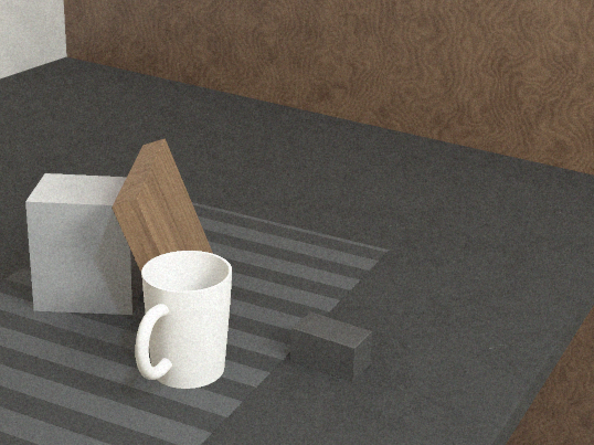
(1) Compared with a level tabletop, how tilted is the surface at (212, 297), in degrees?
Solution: 87°
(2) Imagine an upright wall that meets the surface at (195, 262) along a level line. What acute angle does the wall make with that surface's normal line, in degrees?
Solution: 88°
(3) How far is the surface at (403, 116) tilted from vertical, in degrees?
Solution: 0°
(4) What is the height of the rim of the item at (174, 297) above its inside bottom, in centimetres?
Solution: 8.5 cm
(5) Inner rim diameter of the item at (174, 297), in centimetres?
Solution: 6.6 cm
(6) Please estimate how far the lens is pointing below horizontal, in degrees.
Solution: 25°
